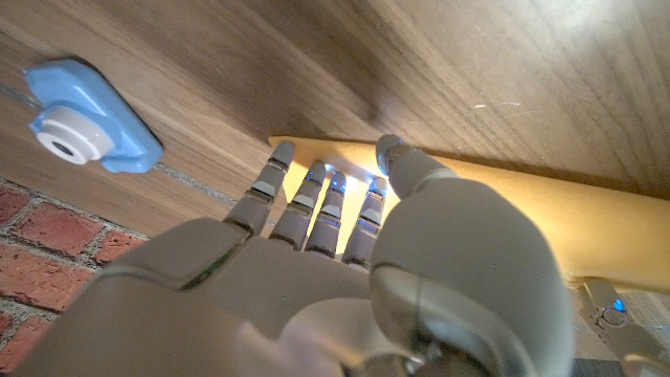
Input: How far is it from the surface at (94, 16) over to the surface at (291, 155)?
Output: 12.3cm
Input: Which is more close to camera, the surface at (138, 288) or the surface at (335, 171)?
Output: the surface at (138, 288)
Input: What depth would a depth sensor at the camera report for the surface at (292, 46)?
Output: 11.7cm
Input: So is the surface at (94, 16) further from the camera than 9cm, would you say? (yes/no)
Output: yes
